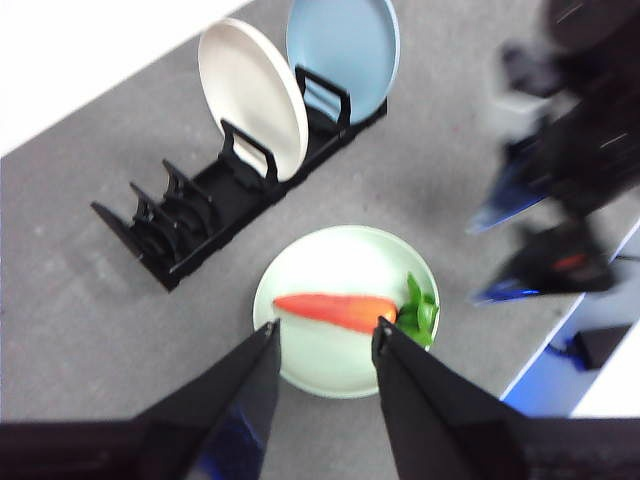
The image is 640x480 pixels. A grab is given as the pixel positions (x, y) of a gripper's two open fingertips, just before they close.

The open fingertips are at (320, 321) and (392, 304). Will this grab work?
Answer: No

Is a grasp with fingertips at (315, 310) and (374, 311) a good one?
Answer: No

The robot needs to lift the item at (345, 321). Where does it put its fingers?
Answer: [[340, 339], [348, 284]]

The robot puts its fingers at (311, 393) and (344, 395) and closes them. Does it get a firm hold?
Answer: No

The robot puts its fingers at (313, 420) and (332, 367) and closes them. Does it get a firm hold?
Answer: Yes

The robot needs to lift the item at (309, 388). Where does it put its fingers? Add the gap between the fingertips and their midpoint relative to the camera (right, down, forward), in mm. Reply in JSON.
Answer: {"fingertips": [[314, 416], [327, 369]], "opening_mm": 48, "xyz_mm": [-6, 155, 464]}

